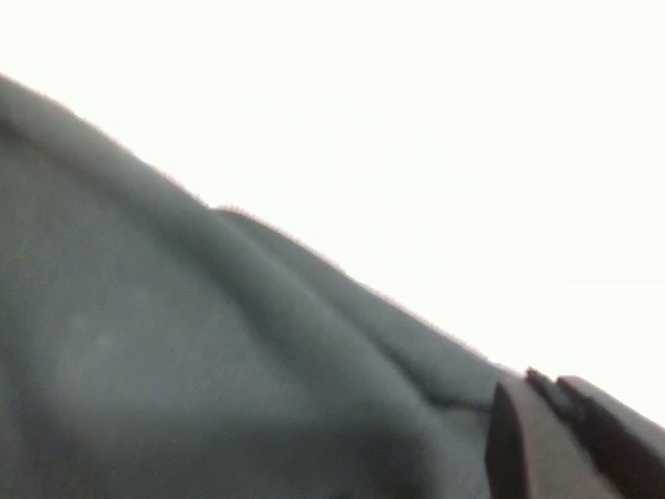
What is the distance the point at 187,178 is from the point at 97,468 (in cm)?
9.4

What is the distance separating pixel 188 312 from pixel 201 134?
0.06 metres

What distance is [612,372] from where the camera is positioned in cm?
20.1

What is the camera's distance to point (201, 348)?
195 mm

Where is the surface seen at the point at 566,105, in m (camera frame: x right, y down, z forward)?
(0.077, -0.047, 0.212)

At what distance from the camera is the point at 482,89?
0.695 feet

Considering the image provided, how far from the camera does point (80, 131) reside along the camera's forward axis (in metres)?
0.20

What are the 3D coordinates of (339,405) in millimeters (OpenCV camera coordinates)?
(2, 48, 192)

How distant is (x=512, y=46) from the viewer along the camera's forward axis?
214 mm

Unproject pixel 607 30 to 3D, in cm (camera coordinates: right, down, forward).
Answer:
(9.2, -7.3, 21.6)

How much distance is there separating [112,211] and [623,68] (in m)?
0.17

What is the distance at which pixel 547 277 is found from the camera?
204 mm

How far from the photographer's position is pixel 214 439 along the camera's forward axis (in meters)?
0.19

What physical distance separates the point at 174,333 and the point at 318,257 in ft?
0.17

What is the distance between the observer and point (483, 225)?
0.676 ft

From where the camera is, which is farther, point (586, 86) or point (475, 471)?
point (586, 86)

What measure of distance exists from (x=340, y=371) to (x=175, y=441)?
55mm

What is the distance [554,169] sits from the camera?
0.685 ft

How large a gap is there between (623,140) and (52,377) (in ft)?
0.64
